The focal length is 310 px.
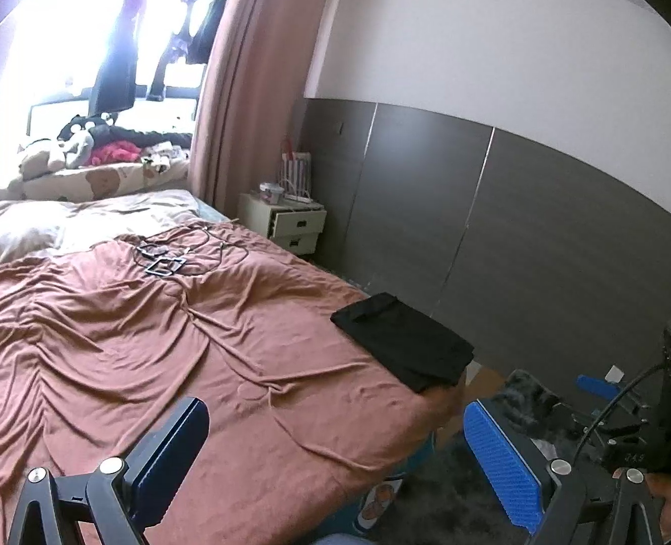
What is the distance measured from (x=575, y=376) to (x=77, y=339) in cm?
182.5

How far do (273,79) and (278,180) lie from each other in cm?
67.8

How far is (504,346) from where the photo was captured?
4.401 feet

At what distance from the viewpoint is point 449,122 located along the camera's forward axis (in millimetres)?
1354

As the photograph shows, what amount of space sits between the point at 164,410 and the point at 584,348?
157.0 cm

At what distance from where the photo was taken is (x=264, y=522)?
10.97 inches

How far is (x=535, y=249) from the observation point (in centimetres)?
119.3

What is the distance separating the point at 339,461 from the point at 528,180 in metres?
1.350

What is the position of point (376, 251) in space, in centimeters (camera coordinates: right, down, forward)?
(23.3, -12.0, 177.5)

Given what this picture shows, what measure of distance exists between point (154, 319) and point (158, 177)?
1.262m

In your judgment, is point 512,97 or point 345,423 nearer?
point 345,423

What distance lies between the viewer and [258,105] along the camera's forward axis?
1648 mm

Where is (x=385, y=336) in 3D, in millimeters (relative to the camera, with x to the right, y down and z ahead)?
(113, 142, 681)

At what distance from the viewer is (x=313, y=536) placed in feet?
1.012

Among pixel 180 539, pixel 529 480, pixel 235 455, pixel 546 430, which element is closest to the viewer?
pixel 529 480

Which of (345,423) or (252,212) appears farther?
(252,212)

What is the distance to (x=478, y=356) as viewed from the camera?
4.712 feet

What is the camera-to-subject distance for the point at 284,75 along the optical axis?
5.526 feet

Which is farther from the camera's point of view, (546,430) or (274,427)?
(546,430)

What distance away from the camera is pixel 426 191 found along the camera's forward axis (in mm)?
1511

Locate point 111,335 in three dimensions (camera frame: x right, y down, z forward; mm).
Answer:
(-475, 119, 523)

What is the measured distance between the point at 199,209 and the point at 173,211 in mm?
182

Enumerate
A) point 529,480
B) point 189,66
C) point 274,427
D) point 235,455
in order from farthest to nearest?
point 189,66 → point 274,427 → point 235,455 → point 529,480
